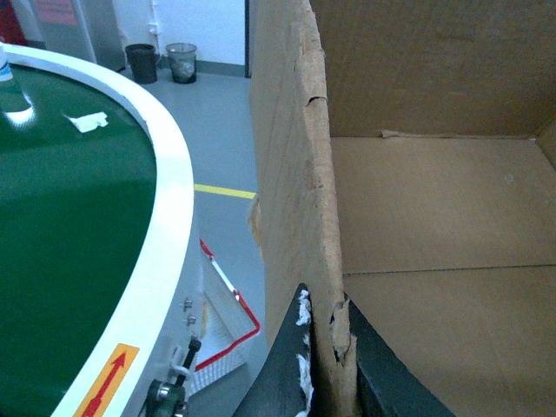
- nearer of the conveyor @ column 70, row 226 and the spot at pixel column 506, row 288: the spot at pixel column 506, row 288
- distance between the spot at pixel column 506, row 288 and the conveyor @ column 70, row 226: 24.6 inches
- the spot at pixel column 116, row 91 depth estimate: 36.0 inches
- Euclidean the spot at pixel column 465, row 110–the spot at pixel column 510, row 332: 8.1 inches
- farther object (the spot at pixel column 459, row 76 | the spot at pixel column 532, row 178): the spot at pixel column 532, row 178
